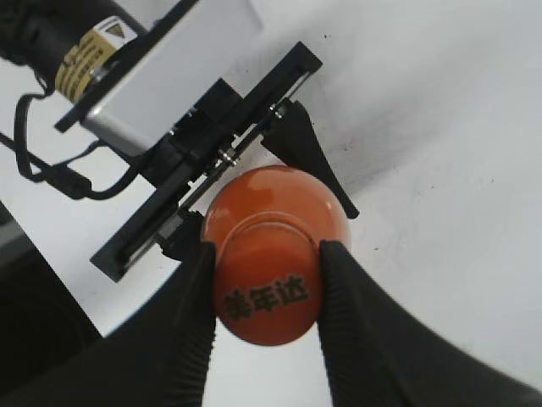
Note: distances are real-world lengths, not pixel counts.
Going straight from the spot at pixel <373, 245> to the spot at pixel <511, 207> covers 4.5 inches.
For the spot at pixel <488, 96> versus the spot at pixel <181, 186>, closer to the camera is the spot at pixel <181, 186>.
The range from the camera to the spot at pixel <511, 207> is 13.4 inches.
Measured from the camera, the spot at pixel <440, 91> is 13.3 inches away.
By my estimate, the spot at pixel <373, 245> is 13.6 inches from the camera.
Seen from the camera, the spot at pixel <481, 51> lies at a depth of 13.2 inches.
